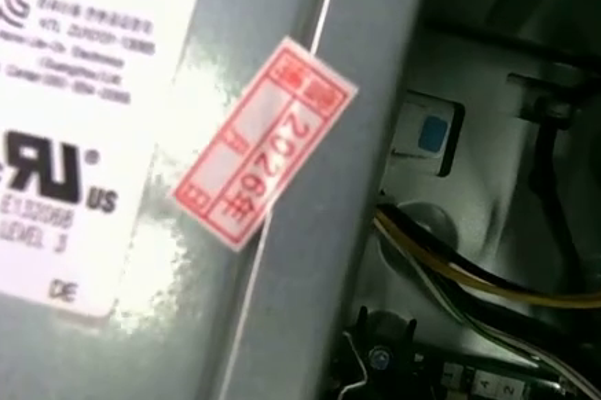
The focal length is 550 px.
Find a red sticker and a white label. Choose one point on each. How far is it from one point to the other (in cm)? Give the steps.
Red sticker: at (266, 146), depth ≈ 4.0 cm
White label: at (73, 120), depth ≈ 4.1 cm
Difference in the image plane ≈ 1.5 cm
Depth difference = 4.1 − 4.0 = 0.1 cm
Straight-line distance = √(difference in the image plane² + depth difference²) = √(1.5² + 0.1²) = 1.5 cm
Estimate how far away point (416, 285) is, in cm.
19.0
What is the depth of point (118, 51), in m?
0.04
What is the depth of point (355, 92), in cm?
4.0
